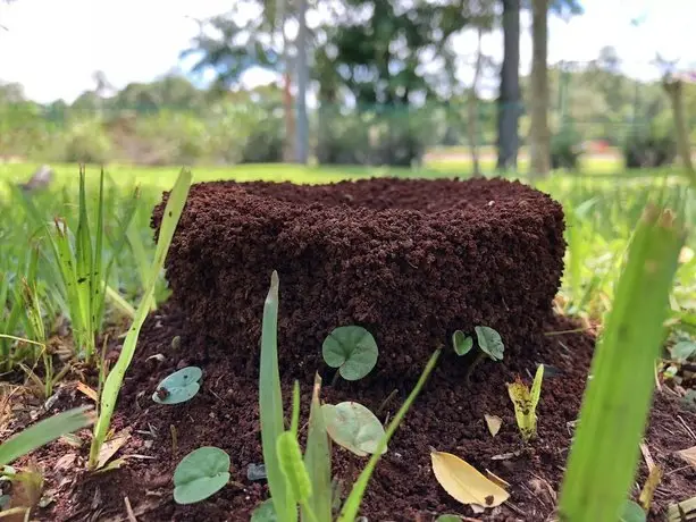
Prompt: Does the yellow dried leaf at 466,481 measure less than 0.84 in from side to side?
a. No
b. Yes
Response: b

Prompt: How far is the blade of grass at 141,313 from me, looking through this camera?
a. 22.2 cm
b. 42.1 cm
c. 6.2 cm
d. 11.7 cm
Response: a

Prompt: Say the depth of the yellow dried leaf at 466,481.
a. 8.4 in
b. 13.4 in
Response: a

